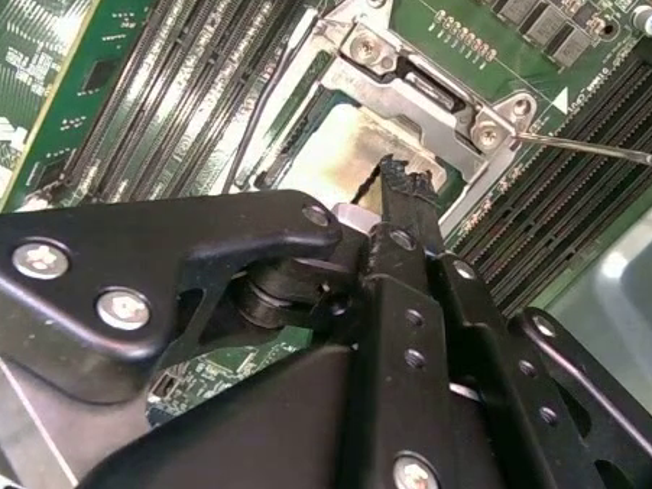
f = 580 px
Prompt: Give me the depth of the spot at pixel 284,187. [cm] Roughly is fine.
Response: 18 centimetres

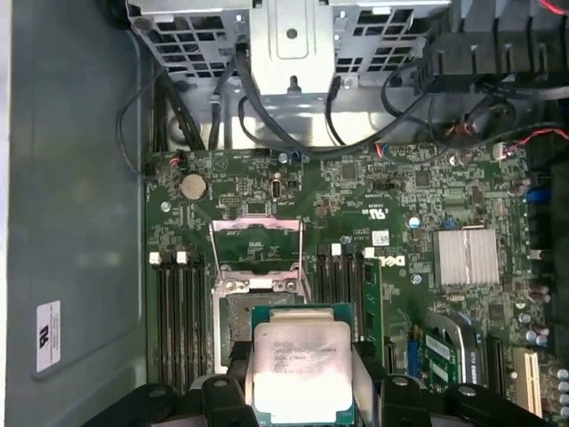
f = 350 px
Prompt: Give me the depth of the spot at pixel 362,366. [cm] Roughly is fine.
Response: 13 centimetres

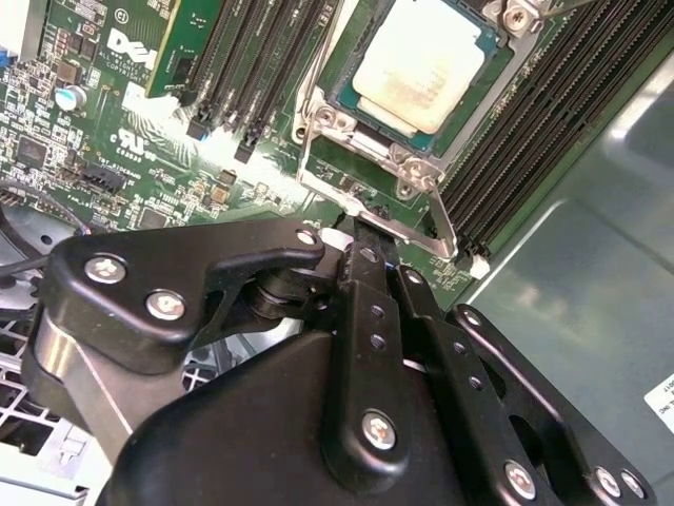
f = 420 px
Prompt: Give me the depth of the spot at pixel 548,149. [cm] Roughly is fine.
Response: 19 centimetres

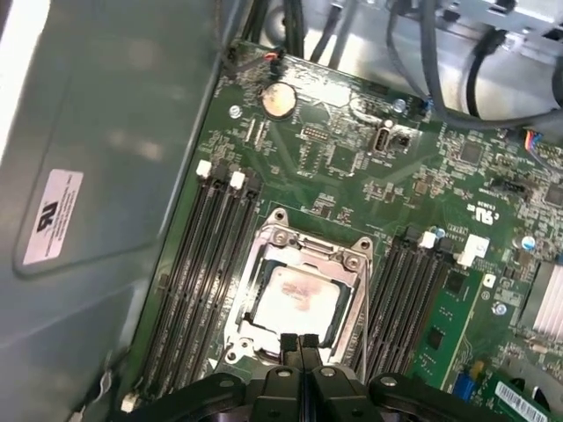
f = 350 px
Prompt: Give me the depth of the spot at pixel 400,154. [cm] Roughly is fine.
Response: 21 centimetres

